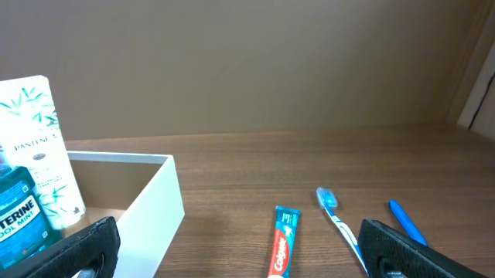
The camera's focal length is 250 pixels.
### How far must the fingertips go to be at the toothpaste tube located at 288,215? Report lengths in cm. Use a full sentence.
The distance separating the toothpaste tube located at 288,215 from the fingertips is 27.0 centimetres.

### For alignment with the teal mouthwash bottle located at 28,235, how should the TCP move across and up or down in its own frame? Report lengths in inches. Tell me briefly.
Move 9.1 inches left and 5.2 inches down.

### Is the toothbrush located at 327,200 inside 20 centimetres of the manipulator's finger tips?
nope

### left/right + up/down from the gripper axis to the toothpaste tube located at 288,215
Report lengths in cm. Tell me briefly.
You'd move 5.8 centimetres right and 17.0 centimetres down.

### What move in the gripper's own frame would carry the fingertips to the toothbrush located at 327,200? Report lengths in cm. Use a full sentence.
Move the gripper 12.1 centimetres right, 16.8 centimetres down and 22.9 centimetres forward.

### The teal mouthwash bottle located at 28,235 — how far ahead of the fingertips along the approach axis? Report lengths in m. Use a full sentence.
Moving straight along its axis, the tool tip reaches the level of the teal mouthwash bottle located at 28,235 after 0.123 metres.

